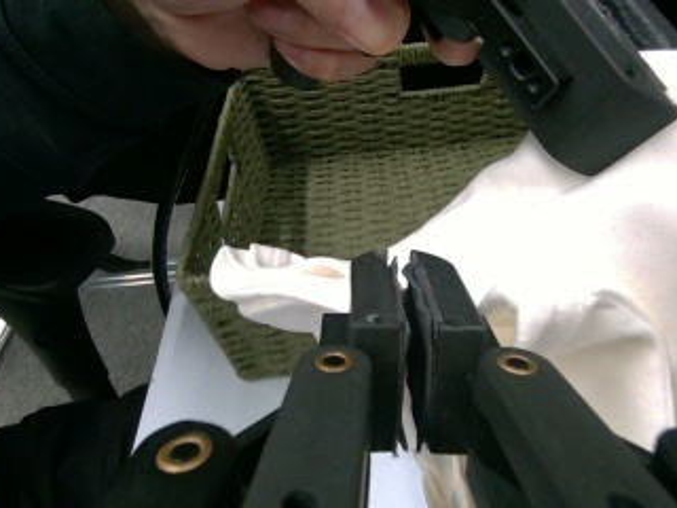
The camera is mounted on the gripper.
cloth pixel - (646,263)
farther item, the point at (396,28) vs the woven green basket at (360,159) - The woven green basket at (360,159)
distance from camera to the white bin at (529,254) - No white bin in this image
